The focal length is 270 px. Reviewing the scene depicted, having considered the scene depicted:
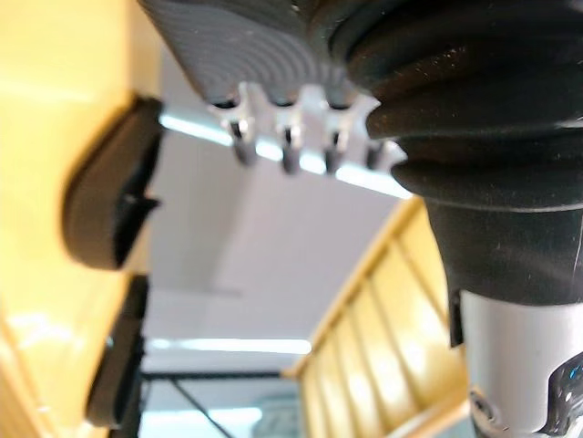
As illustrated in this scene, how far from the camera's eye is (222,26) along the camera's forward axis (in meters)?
0.071

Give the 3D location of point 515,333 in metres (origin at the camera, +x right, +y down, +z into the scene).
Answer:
(0.060, 0.029, 0.077)

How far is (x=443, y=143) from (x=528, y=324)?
5.4 cm

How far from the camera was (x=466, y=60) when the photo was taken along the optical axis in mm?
50

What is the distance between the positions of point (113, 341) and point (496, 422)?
1.865 feet

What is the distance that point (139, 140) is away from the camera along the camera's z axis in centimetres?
31.4

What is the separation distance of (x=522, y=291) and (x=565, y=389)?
0.032 m

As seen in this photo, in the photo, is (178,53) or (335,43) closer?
(335,43)

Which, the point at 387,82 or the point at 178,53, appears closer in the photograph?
the point at 387,82

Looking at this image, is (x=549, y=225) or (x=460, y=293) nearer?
(x=549, y=225)

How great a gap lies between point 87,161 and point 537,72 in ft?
1.175

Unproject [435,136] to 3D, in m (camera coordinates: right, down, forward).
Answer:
(0.030, -0.021, 0.062)

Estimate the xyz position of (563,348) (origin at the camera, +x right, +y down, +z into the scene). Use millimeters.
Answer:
(69, 31, 72)

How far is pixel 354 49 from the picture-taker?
2.50 inches

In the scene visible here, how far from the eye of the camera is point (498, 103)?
4.8 cm

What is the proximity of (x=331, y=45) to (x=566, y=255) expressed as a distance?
2.85 inches

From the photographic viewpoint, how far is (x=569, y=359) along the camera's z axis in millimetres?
73

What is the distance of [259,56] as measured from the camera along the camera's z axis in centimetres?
8.0

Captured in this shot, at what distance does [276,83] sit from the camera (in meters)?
0.095

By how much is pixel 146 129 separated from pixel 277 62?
0.320 m

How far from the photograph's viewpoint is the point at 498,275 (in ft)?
0.246
